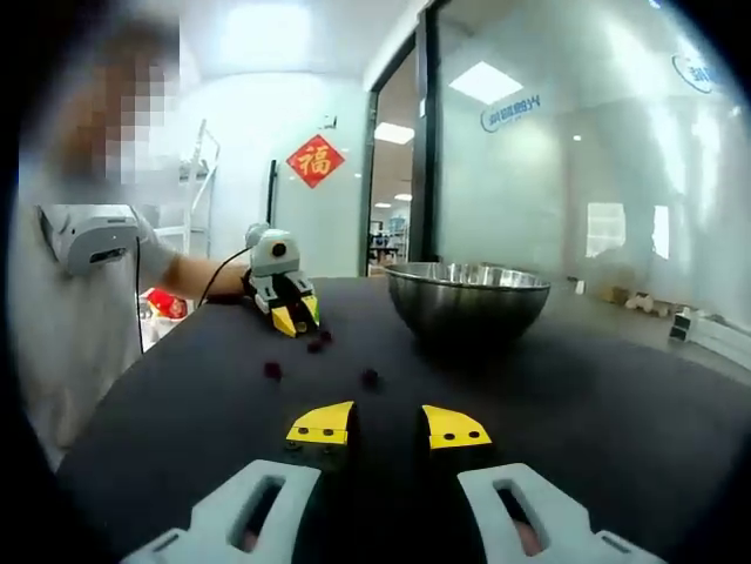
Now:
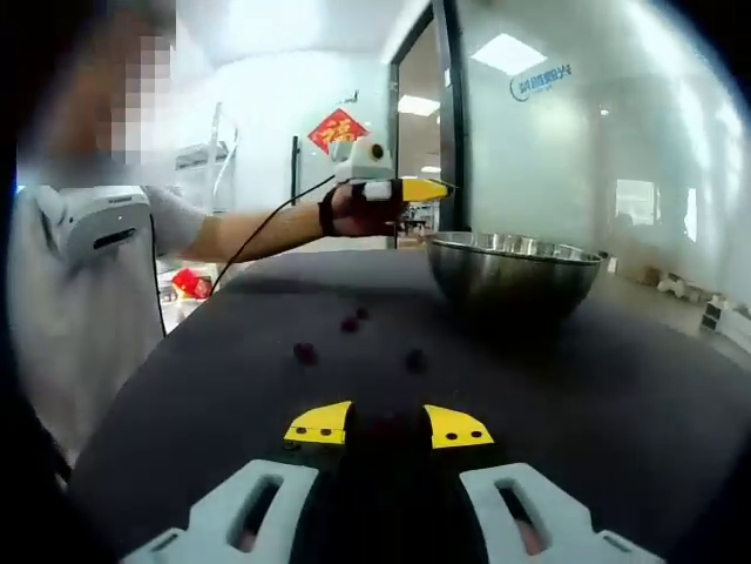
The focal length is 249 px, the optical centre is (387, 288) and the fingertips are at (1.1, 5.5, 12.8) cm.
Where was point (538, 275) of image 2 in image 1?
[487, 302]
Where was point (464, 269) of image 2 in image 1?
[419, 299]
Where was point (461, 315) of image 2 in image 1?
[419, 337]
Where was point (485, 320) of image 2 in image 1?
[441, 342]
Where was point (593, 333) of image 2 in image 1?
[548, 351]
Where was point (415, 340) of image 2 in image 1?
[375, 360]
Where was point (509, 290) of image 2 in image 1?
[462, 316]
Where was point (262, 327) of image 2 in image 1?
[235, 346]
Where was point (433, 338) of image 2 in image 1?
[392, 359]
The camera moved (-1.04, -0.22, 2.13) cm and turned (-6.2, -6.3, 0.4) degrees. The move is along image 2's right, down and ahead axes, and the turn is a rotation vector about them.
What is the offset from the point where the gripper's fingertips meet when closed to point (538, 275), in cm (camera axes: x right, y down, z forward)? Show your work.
Same point in image 1: (487, 302)
Lens distortion: too large to triangulate
Depth by eye ≈ 15.9 cm
Right of the camera ≈ 11.0 cm
Down from the camera ≈ -1.0 cm
Offset = (right, down, depth) − fingertips = (11.0, -1.0, 15.9) − (1.1, 5.5, 12.8) = (9.9, -6.5, 3.1) cm
Is that point where the fingertips would close? no
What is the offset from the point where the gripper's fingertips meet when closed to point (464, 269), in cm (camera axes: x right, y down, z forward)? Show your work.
Same point in image 1: (419, 299)
Lens distortion: too large to triangulate
Depth by eye ≈ 19.4 cm
Right of the camera ≈ 6.2 cm
Down from the camera ≈ -1.5 cm
Offset = (right, down, depth) − fingertips = (6.2, -1.5, 19.4) − (1.1, 5.5, 12.8) = (5.1, -7.0, 6.6) cm
Is that point where the fingertips would close? no
